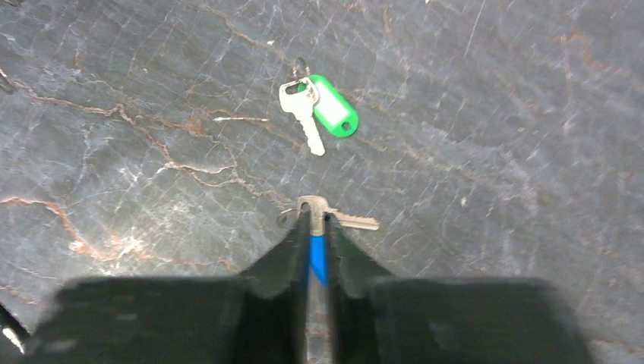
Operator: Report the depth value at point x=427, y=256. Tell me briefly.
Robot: Roughly 0.208 metres.
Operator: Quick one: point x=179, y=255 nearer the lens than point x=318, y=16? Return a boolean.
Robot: True
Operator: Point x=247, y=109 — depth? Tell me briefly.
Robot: Close to 0.210 metres.
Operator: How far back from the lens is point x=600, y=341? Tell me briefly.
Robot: Its depth is about 0.213 metres.
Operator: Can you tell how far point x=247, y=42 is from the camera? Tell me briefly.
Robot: It's roughly 0.220 metres from the lens.
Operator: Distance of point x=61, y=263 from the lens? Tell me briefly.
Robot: Maybe 0.177 metres.
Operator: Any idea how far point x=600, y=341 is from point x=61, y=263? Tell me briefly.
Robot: It comes to 0.332 metres.
